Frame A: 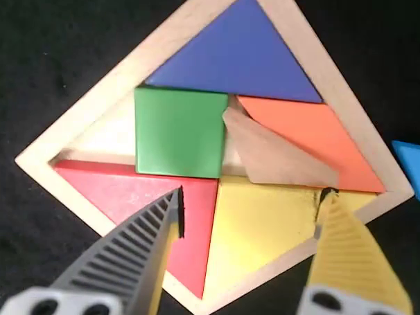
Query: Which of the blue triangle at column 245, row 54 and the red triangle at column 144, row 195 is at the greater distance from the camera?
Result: The red triangle.
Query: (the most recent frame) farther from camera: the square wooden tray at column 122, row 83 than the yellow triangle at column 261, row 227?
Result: No.
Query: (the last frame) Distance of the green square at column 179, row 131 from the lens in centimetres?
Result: About 12.2 centimeters.
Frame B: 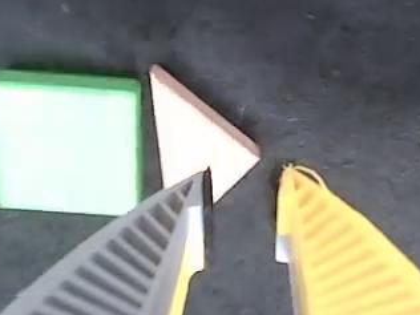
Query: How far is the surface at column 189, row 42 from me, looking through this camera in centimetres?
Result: About 14.6 centimeters.
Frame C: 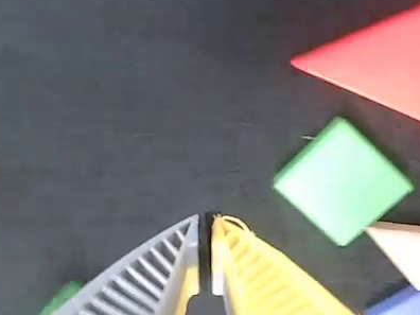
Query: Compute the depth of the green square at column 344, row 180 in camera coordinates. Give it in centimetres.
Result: About 16.9 centimeters.
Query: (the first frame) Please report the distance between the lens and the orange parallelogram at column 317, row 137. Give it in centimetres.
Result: About 12.6 centimeters.
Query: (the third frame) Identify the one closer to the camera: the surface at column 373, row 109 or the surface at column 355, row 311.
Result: The surface at column 373, row 109.
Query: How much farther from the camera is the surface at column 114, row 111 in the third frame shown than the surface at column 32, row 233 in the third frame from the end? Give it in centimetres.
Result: 4.0 centimeters.
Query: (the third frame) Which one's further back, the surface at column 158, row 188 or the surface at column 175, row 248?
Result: The surface at column 158, row 188.
